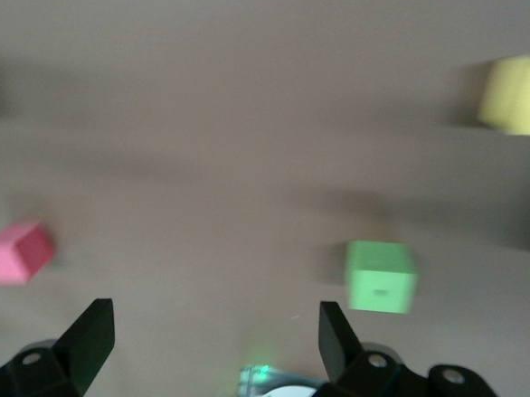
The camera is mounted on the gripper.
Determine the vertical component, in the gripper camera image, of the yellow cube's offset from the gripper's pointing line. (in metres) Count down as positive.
-0.109

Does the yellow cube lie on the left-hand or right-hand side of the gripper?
right

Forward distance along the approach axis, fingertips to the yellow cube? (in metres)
0.186

